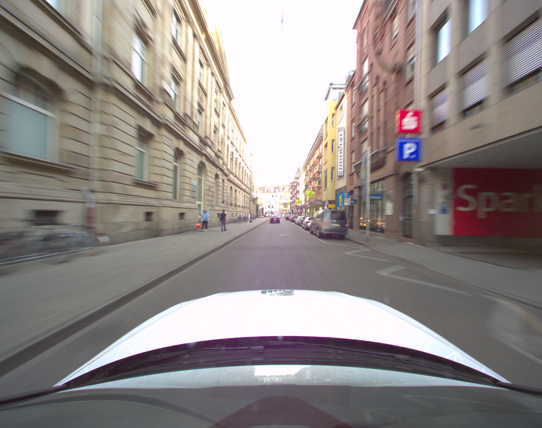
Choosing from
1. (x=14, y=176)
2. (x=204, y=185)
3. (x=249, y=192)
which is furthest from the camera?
(x=249, y=192)

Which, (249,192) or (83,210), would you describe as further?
(249,192)

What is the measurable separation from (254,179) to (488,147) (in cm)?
5528

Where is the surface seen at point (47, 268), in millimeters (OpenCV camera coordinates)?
(-5494, 1322, 4901)

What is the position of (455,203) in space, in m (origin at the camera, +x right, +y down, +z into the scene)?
(9.28, -0.46, 10.43)

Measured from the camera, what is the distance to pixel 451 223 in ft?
34.2

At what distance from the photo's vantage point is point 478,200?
10.4 m

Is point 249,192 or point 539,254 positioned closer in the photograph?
point 539,254

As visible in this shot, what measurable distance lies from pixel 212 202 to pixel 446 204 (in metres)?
18.5

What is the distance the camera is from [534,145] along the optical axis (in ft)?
23.6

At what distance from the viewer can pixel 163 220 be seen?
37.8ft

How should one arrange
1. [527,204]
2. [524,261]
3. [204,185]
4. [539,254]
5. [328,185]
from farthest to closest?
[328,185]
[204,185]
[527,204]
[539,254]
[524,261]

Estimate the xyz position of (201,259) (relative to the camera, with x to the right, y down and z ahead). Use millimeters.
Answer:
(-2575, 1604, 7119)

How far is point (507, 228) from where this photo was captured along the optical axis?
10.4 metres

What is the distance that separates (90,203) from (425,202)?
15.3 metres

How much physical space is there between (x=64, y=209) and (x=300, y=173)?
63660mm

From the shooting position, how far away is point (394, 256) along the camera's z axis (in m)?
8.37

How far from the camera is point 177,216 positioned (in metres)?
13.4

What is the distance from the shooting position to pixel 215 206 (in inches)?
854

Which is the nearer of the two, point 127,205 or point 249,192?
point 127,205

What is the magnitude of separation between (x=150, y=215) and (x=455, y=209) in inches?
632

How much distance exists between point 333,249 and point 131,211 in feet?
30.9

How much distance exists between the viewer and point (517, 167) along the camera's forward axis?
408 inches
